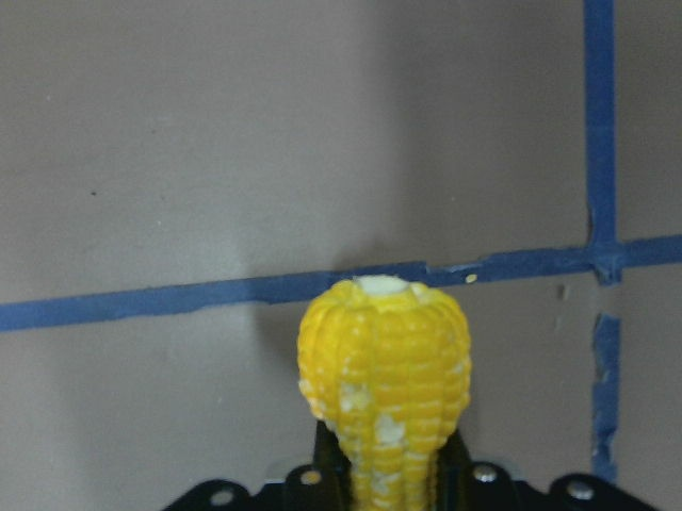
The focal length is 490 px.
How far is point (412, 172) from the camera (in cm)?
16.7
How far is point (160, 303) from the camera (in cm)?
17.4
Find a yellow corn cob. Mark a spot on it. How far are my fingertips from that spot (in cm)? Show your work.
Where the fingertips would meet: pixel (382, 434), depth ≈ 16.0 cm
Yellow corn cob: pixel (385, 364), depth ≈ 11.8 cm
Forward = object depth - fingertip depth = 11.8 - 16.0 = -4.2 cm
Right of the fingertips ≈ -0.3 cm
Down from the fingertips ≈ -3.2 cm
Straight-line distance = sqrt(forward^2 + right^2 + down^2) = sqrt((-4.2)^2 + (-0.3)^2 + (-3.2)^2) = 5.3 cm
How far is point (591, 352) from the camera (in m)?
0.180
